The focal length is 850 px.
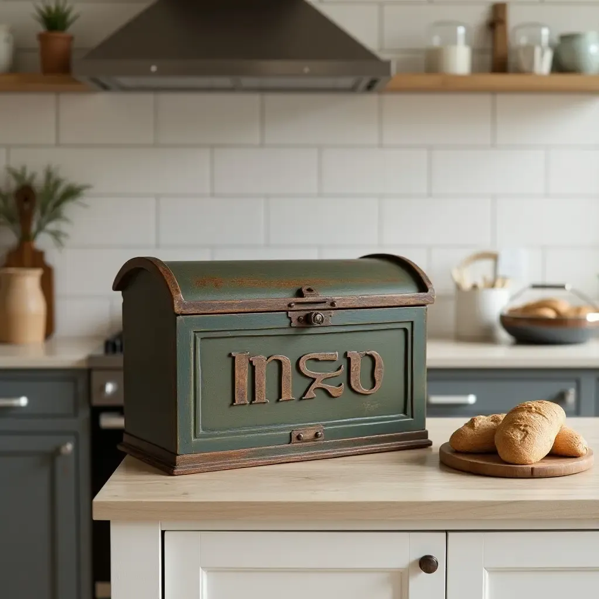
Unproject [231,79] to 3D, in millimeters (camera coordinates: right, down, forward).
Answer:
(-220, -711, 2738)

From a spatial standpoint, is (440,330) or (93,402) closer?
(93,402)

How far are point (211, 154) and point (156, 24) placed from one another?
22.3 inches

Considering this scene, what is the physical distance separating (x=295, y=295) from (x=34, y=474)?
5.12ft

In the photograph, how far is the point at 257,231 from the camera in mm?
3166

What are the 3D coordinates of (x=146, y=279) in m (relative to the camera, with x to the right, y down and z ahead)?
(-0.23, -0.03, 1.30)

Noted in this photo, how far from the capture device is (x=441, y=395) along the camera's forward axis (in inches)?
102

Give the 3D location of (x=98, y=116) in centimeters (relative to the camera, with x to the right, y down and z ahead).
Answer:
(-74, -68, 312)

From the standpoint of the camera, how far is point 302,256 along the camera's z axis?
124 inches

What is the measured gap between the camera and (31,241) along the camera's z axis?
3074 millimetres

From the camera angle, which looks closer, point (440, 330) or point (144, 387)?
point (144, 387)

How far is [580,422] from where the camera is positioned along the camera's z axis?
1568mm

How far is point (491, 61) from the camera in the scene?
3170 millimetres

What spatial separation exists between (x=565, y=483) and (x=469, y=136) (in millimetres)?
2224

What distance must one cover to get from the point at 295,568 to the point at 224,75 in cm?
185

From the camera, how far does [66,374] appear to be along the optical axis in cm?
253

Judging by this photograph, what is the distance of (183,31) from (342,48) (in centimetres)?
51

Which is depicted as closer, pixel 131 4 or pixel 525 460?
pixel 525 460

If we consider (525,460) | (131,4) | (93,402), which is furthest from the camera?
(131,4)

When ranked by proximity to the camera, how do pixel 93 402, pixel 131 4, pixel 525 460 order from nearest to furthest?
pixel 525 460
pixel 93 402
pixel 131 4

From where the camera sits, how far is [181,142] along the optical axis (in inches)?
124

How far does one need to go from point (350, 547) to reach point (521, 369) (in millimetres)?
1608

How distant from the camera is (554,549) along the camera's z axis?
1110 mm
